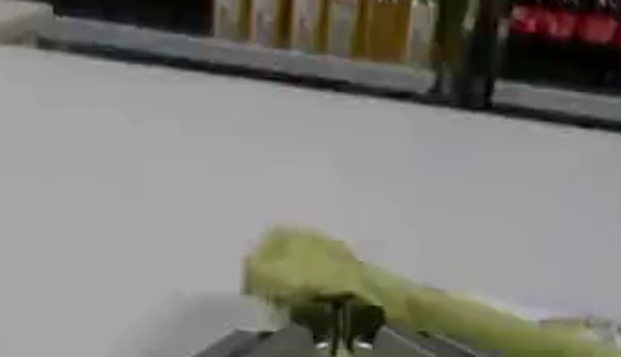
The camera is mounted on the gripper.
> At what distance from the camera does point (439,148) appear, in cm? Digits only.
53.7
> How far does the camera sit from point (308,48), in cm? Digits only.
114.3
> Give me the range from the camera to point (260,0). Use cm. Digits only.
111.5
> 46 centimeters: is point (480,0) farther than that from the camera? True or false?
true
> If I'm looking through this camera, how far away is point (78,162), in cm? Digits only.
39.8
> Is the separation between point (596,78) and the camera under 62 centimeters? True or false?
false
